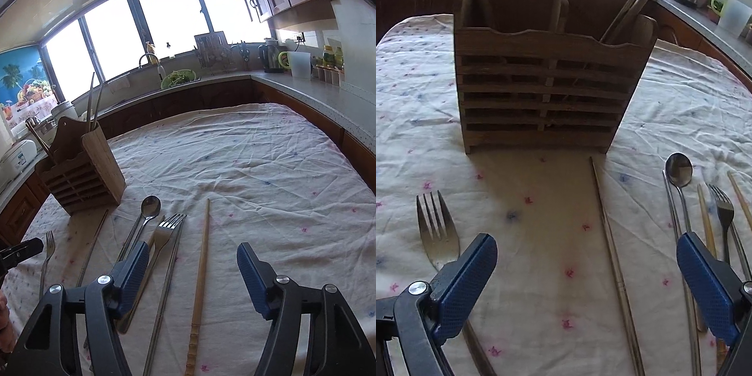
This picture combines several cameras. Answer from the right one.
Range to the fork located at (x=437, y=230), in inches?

around 6.8 in

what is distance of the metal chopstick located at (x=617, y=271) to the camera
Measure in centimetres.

around 18.3 cm

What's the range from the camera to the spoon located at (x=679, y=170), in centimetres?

around 24.6 cm

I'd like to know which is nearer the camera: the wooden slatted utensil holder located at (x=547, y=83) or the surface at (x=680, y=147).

the wooden slatted utensil holder located at (x=547, y=83)

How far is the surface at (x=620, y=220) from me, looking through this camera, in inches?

around 8.3 in

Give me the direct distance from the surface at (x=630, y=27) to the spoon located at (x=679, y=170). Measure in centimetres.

around 14.8 cm

